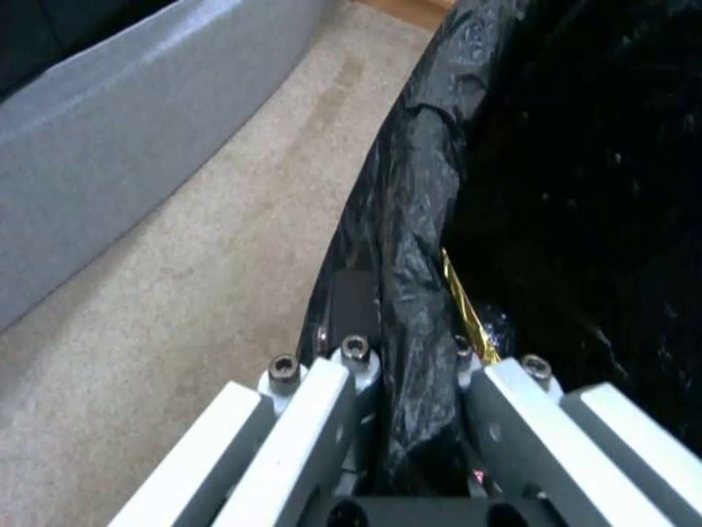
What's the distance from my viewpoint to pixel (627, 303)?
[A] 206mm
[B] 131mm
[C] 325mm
[A] 206mm
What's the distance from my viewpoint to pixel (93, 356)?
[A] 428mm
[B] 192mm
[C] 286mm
[A] 428mm
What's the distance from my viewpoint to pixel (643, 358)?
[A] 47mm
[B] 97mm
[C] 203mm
[C] 203mm
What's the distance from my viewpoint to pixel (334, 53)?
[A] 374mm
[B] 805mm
[B] 805mm
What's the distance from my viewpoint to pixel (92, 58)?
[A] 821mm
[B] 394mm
[B] 394mm
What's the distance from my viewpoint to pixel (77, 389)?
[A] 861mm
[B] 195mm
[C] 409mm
[C] 409mm
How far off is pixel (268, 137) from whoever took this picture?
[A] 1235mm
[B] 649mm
[B] 649mm
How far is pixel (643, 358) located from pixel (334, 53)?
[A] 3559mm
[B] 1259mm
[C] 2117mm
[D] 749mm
[D] 749mm
